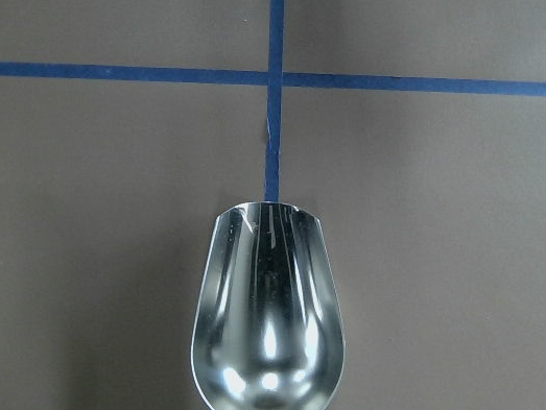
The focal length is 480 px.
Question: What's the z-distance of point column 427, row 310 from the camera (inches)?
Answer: 14 inches

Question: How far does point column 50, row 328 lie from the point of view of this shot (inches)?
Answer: 13 inches

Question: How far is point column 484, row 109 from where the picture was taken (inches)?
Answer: 14 inches

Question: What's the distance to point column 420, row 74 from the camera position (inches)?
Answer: 14 inches

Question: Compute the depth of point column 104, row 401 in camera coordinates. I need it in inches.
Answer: 13 inches

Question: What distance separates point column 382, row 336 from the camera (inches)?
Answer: 14 inches

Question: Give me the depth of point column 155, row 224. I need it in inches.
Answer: 13 inches

